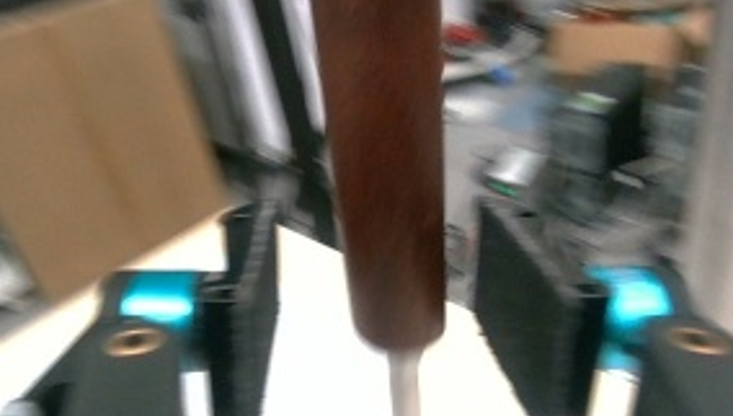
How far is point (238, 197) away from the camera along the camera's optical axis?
92.75 inches

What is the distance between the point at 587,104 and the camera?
153.0 cm

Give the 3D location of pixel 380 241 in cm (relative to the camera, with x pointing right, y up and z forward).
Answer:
(0.2, -0.6, 9.4)

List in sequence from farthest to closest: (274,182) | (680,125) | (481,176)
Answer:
(274,182) → (481,176) → (680,125)

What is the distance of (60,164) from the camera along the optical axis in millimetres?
1812

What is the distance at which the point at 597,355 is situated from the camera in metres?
0.079

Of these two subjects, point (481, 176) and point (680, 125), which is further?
point (481, 176)

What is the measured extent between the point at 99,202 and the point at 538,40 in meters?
2.210

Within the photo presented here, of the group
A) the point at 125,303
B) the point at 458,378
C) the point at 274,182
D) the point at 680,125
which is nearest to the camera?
the point at 125,303

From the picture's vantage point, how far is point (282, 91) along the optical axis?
4.896 feet

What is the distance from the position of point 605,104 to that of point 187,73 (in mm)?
1561

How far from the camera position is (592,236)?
165.1cm

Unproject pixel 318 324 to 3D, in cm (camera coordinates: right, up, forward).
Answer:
(-4.6, -11.1, 52.8)

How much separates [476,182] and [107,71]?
1323mm

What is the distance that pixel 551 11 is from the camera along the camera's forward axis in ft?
9.716

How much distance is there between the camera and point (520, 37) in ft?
9.421

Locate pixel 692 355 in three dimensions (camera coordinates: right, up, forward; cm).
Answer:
(3.7, -1.7, 6.7)

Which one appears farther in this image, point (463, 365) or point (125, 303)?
point (463, 365)

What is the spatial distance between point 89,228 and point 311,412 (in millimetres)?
1771

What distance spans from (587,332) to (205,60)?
228.4cm

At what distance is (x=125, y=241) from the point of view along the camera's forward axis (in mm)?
2028

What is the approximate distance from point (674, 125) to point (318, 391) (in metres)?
1.381

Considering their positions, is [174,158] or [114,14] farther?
[174,158]
